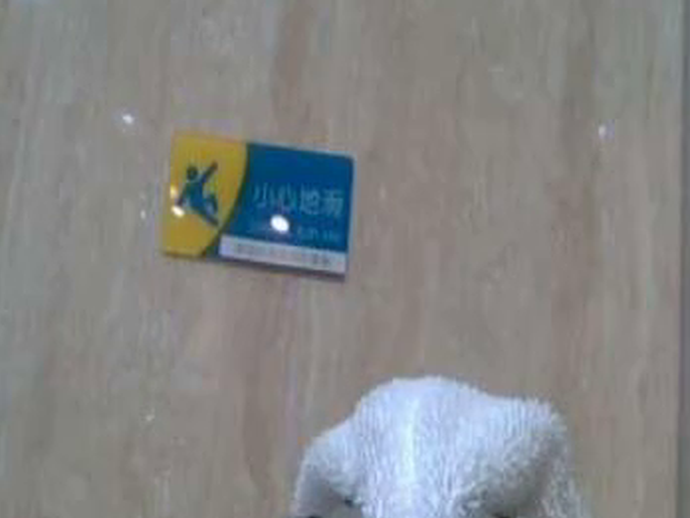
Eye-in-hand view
1. Where along the depth axis is the point at x=46, y=477, counting from the camera? Use a full sentence.
In camera coordinates, the point at x=46, y=477 has a depth of 397 millimetres.
2. Where along the depth axis is the point at x=468, y=2, counting from the camera? Use a full sentence.
In camera coordinates, the point at x=468, y=2 has a depth of 452 millimetres.
3. Where along the depth axis is the point at x=68, y=358, counting from the camera? Use a full sentence.
In camera coordinates, the point at x=68, y=358 has a depth of 408 millimetres.
4. Where along the depth axis is the point at x=169, y=511, counting from the camera? Use a full sentence.
In camera coordinates, the point at x=169, y=511 has a depth of 395 millimetres.
